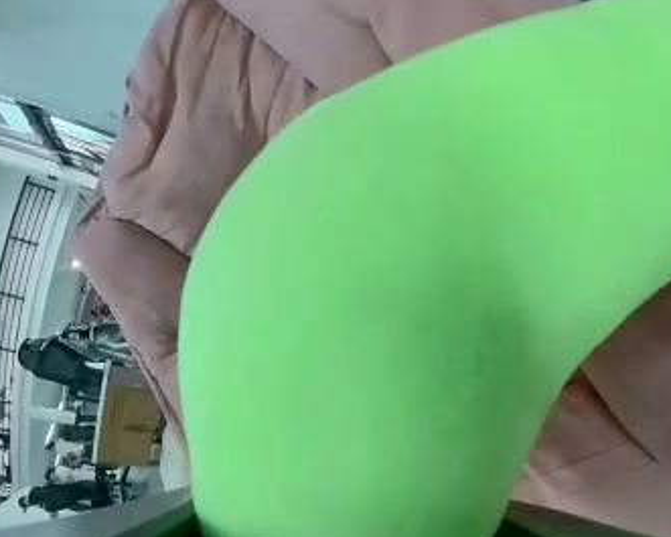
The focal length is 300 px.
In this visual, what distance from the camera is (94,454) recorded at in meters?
1.403

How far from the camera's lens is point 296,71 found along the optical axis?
1.162 ft

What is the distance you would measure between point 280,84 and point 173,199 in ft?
0.730

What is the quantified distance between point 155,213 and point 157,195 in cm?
3.2

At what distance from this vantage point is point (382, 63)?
258 millimetres

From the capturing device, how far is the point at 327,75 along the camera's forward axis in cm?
32.0

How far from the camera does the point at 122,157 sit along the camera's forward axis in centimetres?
41.1

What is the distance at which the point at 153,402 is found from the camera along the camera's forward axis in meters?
1.626

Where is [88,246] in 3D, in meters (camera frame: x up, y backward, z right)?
(0.061, -0.472, -0.440)

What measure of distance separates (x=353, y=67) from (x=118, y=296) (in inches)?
18.27

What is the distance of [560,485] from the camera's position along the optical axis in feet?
0.554

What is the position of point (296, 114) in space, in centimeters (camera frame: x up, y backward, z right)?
(19.3, -37.7, -4.7)

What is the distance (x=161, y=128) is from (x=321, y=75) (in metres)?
0.228

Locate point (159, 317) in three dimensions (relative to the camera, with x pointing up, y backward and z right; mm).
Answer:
(-66, -436, -277)

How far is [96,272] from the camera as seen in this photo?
0.457 metres

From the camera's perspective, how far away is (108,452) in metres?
1.424
